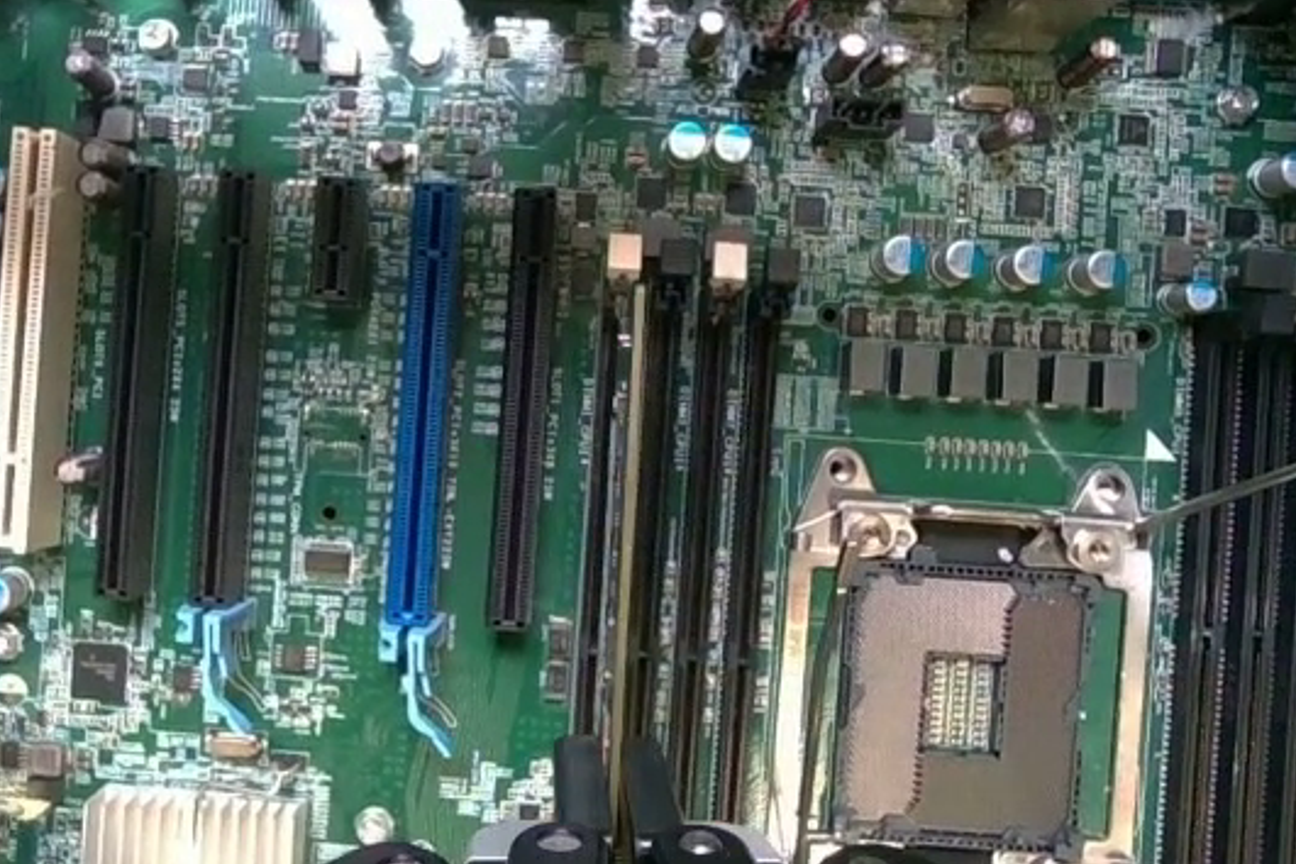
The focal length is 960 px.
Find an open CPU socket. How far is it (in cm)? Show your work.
Location: (962, 696)
Edges: (780, 674), (1142, 696)
Span in pixels = sqrt((1142 - 780)^2 + (696 - 674)^2) = 363 px
Real span ≈ 7.6 cm
Distance from the camera = focal length * real span / span in pixels = 960 * 7.6 / 363 = 20.1 cm
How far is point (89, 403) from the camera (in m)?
0.205
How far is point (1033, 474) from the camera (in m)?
0.201
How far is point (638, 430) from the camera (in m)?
0.202
